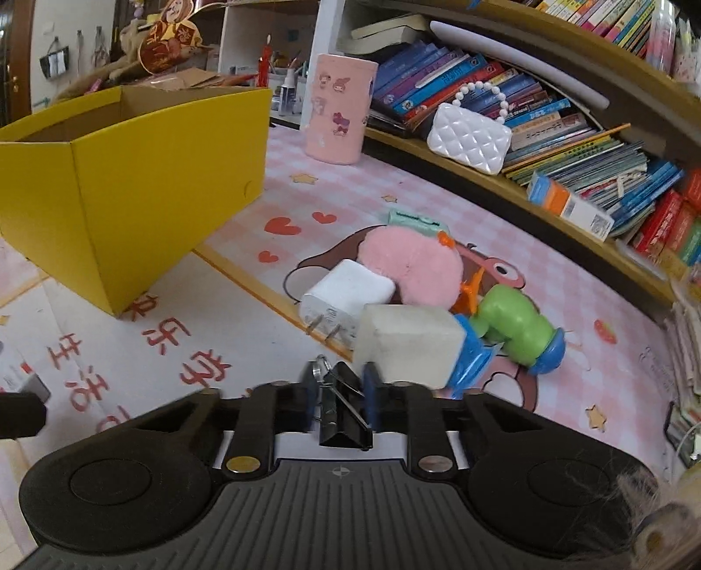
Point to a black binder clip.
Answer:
[340, 408]

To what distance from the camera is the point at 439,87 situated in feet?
1.526

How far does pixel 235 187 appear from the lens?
276 mm

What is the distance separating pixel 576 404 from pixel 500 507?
0.716 feet

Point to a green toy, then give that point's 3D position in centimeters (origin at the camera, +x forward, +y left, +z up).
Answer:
(513, 325), at (19.7, -11.7, -2.3)

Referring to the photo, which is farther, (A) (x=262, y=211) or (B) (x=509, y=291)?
(A) (x=262, y=211)

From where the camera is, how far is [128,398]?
0.468 feet

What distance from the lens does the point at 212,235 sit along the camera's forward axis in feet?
0.870

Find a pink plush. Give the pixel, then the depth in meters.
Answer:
[412, 263], 0.213 meters

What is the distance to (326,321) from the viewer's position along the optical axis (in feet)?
0.642

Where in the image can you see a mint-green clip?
(414, 219)

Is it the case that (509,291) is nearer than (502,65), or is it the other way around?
(509,291)

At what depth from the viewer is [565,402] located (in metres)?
0.190

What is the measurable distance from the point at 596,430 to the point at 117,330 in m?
0.344

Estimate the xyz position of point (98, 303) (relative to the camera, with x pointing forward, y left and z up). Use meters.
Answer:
(0.175, 0.160, -0.008)

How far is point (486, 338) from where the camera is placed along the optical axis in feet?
0.698

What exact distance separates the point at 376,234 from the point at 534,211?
1.063 ft

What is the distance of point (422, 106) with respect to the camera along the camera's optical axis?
499 millimetres

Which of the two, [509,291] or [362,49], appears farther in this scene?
[362,49]

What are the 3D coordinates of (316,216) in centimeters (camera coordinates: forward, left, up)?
(32.0, 2.1, 7.4)

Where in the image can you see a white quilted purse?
(469, 136)

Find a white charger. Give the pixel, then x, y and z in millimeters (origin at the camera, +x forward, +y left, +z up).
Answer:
(346, 294), at (199, -5, -2)

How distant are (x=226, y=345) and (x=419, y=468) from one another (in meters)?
0.153
